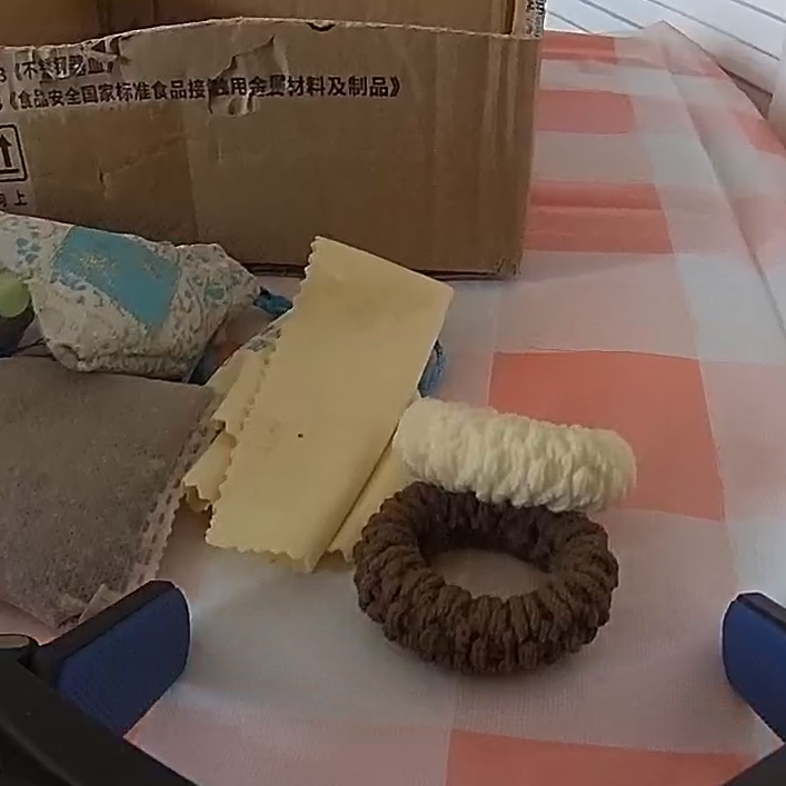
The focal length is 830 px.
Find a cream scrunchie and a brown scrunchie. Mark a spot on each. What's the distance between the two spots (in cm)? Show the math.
Cream scrunchie: at (496, 456), depth ≈ 14.9 cm
Brown scrunchie: at (465, 632), depth ≈ 13.6 cm
Offset across the image ≈ 3.0 cm
Depth offset = 14.9 − 13.6 = 1.3 cm
Distance = √(offset across the image² + depth offset²) = √(3.0² + 1.3²) = 3.3 cm
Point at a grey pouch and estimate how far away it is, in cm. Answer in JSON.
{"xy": [32, 481], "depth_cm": 15.7}
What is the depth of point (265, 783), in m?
0.13
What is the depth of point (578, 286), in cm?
24.8
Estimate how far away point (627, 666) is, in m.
0.15
